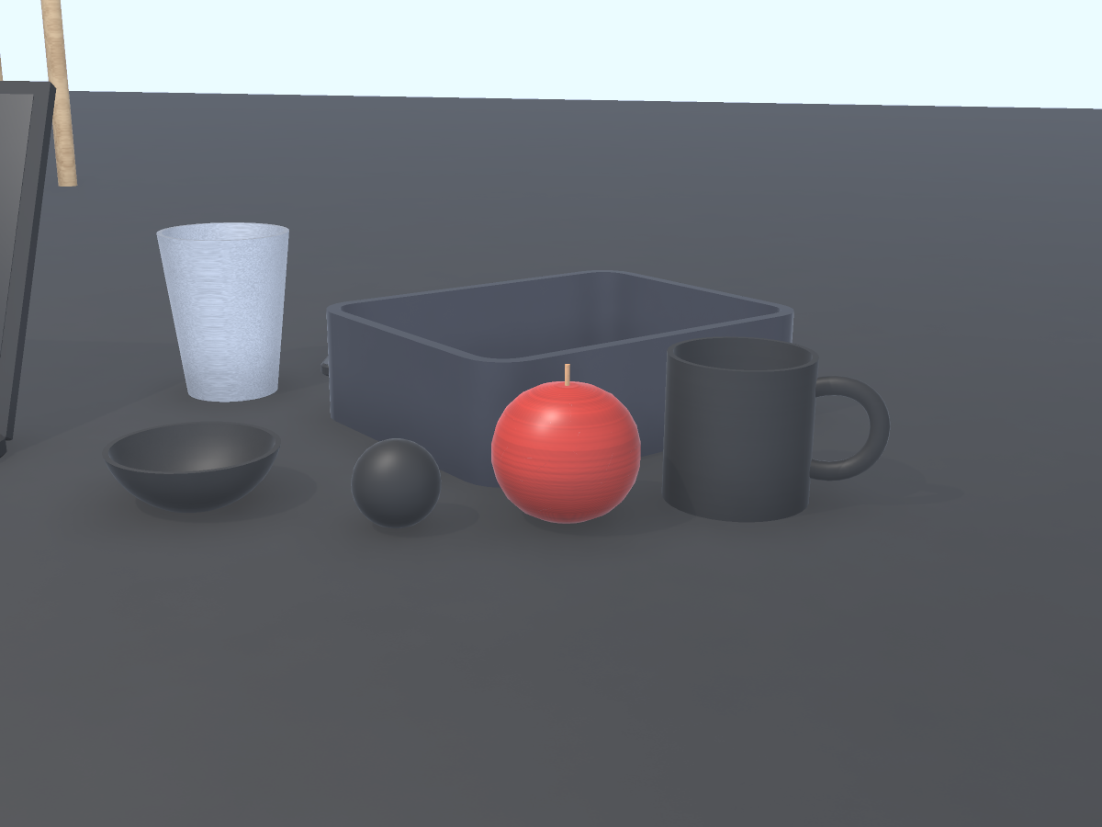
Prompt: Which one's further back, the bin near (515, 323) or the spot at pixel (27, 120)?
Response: The bin near (515, 323).

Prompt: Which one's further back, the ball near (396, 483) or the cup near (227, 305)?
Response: The cup.

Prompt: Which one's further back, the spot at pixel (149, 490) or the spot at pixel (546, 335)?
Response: The spot at pixel (546, 335).

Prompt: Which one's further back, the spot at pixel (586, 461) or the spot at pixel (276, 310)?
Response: The spot at pixel (276, 310).

